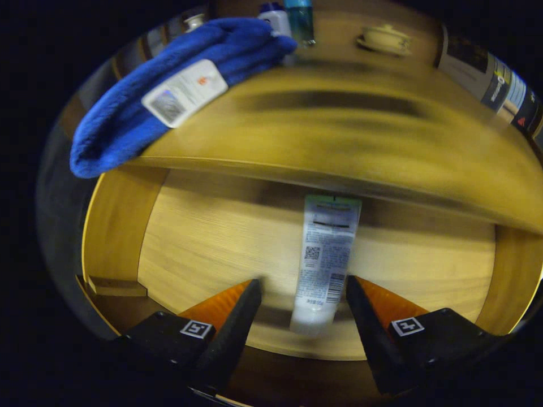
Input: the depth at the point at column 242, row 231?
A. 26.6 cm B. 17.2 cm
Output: B
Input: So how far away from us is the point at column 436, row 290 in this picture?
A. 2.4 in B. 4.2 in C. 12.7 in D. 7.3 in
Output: B
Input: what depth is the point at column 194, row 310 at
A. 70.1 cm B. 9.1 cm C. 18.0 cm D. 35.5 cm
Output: B
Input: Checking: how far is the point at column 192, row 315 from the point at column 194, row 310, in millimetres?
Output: 6 mm
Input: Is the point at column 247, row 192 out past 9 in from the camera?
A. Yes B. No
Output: B
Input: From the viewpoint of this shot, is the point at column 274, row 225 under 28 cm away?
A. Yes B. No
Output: A
